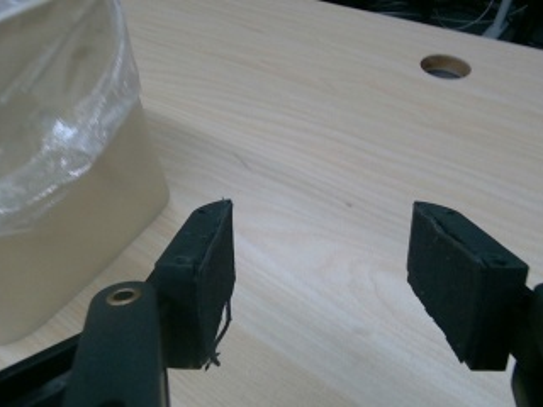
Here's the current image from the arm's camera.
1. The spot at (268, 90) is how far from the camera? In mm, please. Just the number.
351
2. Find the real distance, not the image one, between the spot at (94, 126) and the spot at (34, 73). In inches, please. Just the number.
1.1
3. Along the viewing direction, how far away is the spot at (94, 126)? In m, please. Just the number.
0.160
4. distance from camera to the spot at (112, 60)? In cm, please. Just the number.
17.1
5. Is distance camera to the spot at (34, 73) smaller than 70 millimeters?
No
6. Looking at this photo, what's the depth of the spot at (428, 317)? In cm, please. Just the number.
19.6
